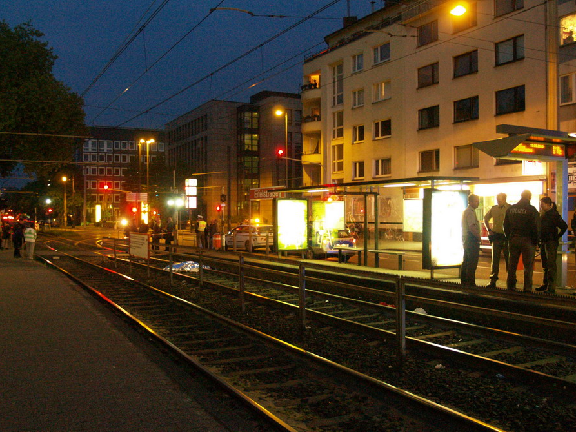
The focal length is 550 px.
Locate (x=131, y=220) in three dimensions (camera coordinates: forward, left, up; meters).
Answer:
(42.00, 12.01, -0.32)

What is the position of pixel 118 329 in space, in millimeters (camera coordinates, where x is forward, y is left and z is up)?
(8998, 2785, -1868)

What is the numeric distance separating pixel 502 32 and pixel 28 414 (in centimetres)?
2974

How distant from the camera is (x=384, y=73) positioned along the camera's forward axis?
36947 mm

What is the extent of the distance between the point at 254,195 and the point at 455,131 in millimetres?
15949

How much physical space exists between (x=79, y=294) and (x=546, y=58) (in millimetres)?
23867

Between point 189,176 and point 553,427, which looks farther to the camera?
point 189,176

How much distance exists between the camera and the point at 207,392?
19.1 ft

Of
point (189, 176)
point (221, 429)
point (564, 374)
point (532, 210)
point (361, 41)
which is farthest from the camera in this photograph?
point (189, 176)

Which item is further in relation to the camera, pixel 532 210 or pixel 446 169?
pixel 446 169

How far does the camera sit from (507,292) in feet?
17.7

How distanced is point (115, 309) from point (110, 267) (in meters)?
10.2

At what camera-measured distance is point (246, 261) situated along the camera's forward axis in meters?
11.9

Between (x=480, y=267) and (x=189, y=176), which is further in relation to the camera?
(x=189, y=176)

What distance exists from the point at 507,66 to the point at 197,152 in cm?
5411

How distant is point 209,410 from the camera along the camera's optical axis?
5.22m

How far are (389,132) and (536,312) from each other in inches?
1143

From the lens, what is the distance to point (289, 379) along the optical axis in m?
6.32

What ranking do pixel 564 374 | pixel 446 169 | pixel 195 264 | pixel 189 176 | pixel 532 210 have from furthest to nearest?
pixel 189 176 > pixel 446 169 > pixel 195 264 > pixel 532 210 > pixel 564 374

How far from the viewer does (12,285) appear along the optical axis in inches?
568

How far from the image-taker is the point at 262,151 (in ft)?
238

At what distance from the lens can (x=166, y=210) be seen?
64548 mm

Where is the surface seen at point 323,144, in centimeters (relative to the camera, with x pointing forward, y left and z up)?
(4261, -272, 554)
